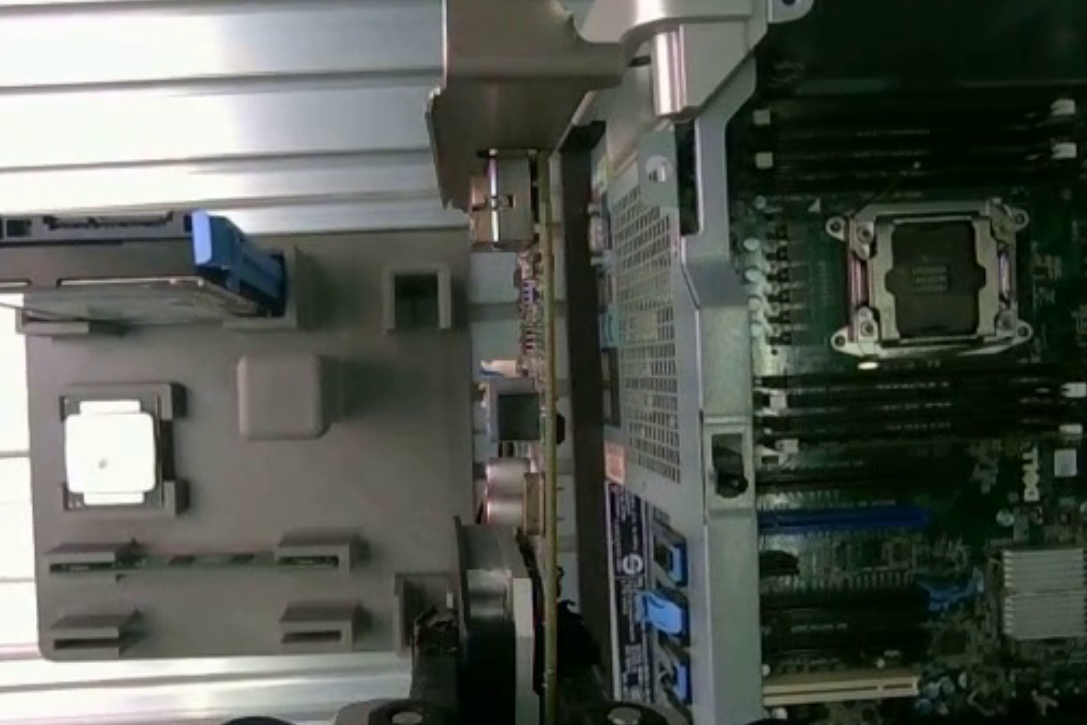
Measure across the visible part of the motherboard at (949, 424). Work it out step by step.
Physical size ≈ 30.5 cm
Opposite edges: (940, 99), (957, 713)
Size in the image = √((957 − 940)² + (713 − 99)²) = 614 px
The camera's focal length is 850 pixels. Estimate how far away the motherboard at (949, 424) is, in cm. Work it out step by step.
Distance from the camera = focal length × physical size / size in the image = 850 × 30.5 / 614 = 42.2 cm
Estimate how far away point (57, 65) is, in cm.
42.3
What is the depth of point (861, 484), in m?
0.418
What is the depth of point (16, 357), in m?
0.424
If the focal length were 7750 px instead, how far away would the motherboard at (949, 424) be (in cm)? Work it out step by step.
Distance from the camera = focal length × physical size / size in the image = 7750 × 30.5 / 614 = 385.0 cm
